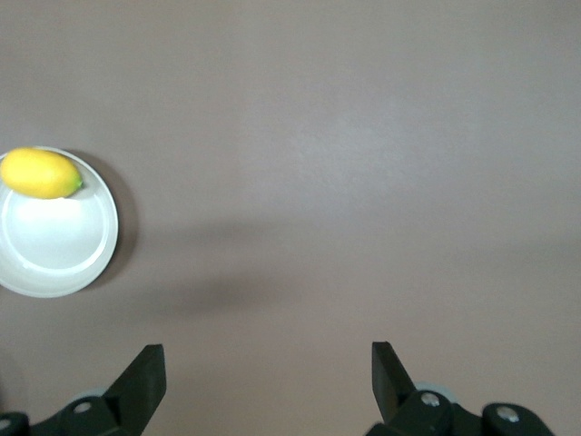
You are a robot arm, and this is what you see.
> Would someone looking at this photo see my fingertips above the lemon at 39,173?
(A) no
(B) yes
A
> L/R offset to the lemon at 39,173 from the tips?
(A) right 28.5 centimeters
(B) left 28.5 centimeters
B
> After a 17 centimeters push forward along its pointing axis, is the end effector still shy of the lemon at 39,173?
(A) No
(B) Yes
B
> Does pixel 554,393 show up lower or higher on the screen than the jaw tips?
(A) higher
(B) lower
B
